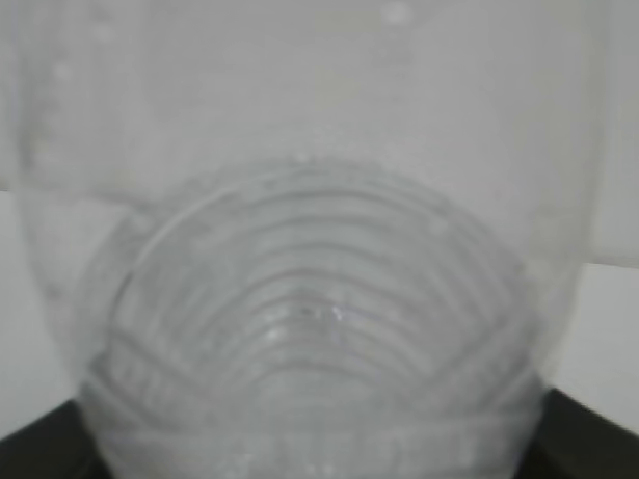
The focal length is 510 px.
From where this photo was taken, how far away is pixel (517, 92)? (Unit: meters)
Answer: 0.365
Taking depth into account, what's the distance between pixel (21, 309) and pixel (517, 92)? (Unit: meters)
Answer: 0.361
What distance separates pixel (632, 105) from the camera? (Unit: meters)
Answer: 0.361
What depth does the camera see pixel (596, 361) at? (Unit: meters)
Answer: 0.323
